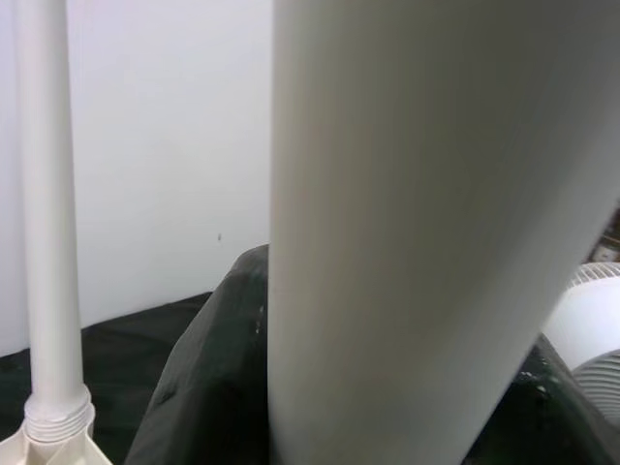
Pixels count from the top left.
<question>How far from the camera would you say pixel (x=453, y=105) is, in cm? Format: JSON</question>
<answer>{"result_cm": 6.1}</answer>
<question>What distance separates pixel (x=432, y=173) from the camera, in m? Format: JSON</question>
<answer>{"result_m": 0.065}</answer>
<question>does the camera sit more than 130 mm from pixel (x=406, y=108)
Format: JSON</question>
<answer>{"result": false}</answer>
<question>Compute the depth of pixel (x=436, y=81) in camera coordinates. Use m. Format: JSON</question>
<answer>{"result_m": 0.060}</answer>
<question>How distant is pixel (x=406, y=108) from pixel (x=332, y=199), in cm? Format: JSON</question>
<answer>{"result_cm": 2.0}</answer>
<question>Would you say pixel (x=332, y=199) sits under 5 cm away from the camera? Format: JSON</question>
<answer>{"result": false}</answer>
